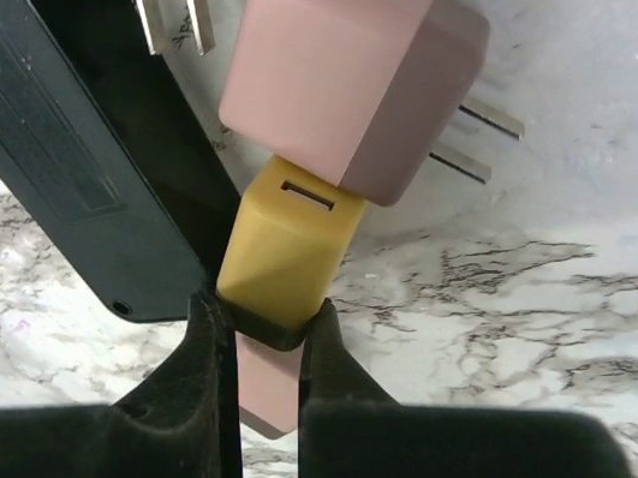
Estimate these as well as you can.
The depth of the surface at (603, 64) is 11.2 cm.
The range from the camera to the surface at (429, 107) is 9.8 cm.
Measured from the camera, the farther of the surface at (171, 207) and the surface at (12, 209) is the surface at (12, 209).
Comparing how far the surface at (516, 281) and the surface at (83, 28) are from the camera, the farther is the surface at (516, 281).
